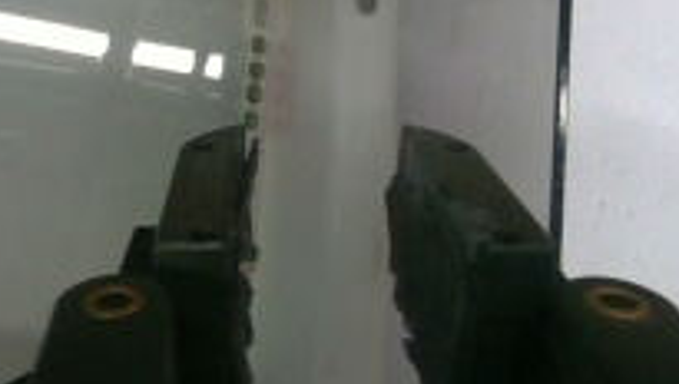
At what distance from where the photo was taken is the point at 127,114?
0.178m

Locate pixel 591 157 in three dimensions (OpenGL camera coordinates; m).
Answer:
(0.066, 0.010, -0.202)

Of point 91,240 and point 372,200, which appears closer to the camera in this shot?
point 372,200

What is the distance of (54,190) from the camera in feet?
0.567

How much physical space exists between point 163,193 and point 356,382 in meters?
0.102

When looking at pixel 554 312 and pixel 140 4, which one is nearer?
pixel 554 312

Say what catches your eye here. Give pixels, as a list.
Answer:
- white phone case [319,87]

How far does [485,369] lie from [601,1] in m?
0.159

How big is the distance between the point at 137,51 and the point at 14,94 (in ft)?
0.108

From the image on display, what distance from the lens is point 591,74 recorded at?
0.205 m

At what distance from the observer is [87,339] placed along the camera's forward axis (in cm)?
6.3

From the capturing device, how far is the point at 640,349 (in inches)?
2.71

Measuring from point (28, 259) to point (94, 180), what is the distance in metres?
0.025

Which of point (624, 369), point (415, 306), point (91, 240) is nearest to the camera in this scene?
point (624, 369)

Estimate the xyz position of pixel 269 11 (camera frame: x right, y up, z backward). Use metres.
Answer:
(-0.018, 0.045, -0.178)

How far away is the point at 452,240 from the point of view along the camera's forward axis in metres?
0.080

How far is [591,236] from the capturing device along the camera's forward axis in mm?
199

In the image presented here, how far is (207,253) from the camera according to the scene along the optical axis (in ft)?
0.245
